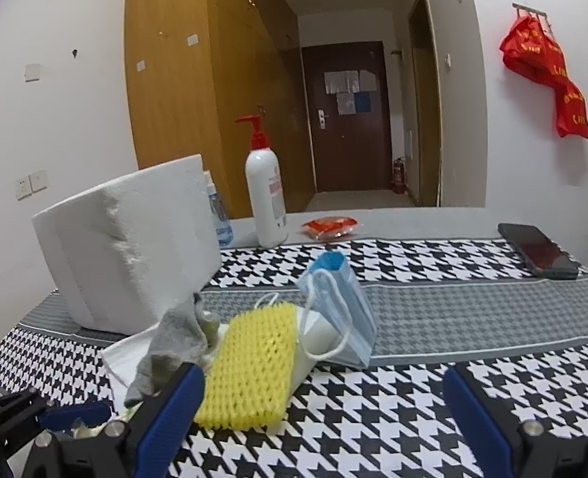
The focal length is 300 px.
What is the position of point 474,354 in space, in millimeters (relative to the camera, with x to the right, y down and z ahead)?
(142, 87, 188)

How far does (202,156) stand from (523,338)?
1.57 meters

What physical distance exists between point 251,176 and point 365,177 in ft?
11.90

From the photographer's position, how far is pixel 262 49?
2.00 m

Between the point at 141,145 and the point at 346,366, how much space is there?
177.2 cm

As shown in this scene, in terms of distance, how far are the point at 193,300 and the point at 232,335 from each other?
0.147 ft

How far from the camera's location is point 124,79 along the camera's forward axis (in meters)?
1.37

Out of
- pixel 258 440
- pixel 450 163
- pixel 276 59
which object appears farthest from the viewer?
pixel 276 59

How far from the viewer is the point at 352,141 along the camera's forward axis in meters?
3.68

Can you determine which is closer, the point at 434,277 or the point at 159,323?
the point at 159,323

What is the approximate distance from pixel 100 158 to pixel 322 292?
1.60 meters

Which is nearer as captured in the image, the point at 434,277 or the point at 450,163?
the point at 434,277

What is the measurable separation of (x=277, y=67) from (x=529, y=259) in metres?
2.68

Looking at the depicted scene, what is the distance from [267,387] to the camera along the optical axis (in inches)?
6.61

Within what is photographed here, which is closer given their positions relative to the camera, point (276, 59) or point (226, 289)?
point (226, 289)

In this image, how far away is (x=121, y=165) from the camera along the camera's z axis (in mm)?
1450

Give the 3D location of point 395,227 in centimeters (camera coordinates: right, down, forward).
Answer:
(16.2, -2.2, 45.8)

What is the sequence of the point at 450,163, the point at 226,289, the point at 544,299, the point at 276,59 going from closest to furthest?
the point at 544,299
the point at 226,289
the point at 450,163
the point at 276,59

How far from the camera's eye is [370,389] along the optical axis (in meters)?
0.18

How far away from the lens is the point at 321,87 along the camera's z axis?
11.459 feet

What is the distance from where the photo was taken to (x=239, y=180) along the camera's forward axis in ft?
5.51

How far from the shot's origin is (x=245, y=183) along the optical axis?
1755 millimetres

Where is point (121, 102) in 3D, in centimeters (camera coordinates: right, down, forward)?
(-101.6, -82.9, 138.4)
